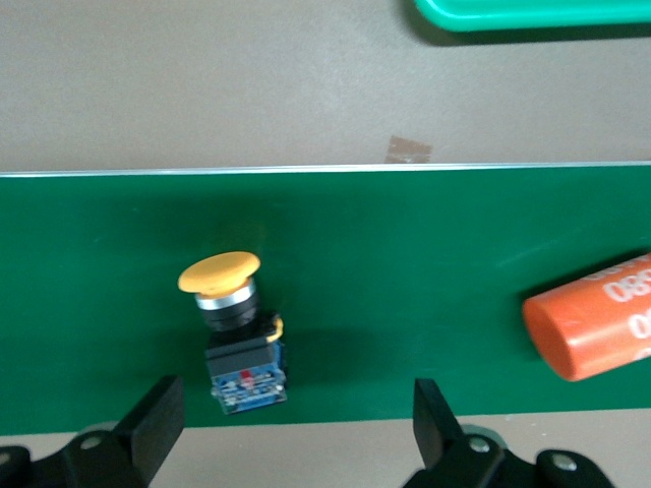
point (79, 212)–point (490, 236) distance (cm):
21
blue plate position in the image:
No blue plate in view
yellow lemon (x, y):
Not in view
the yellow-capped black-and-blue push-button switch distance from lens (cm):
19
